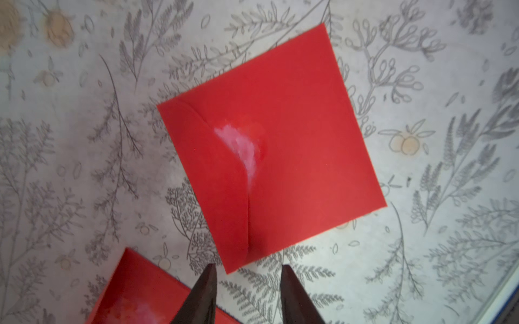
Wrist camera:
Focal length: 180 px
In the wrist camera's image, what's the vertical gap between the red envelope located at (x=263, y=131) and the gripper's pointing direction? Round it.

6 centimetres up

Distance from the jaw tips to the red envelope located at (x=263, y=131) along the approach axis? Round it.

5 centimetres

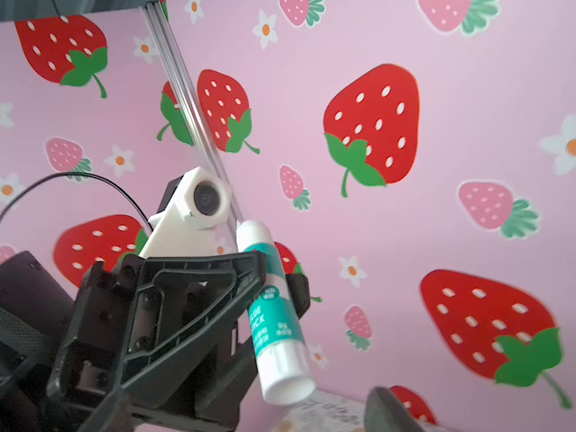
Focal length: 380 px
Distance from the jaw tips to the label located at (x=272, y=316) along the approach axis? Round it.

5 centimetres

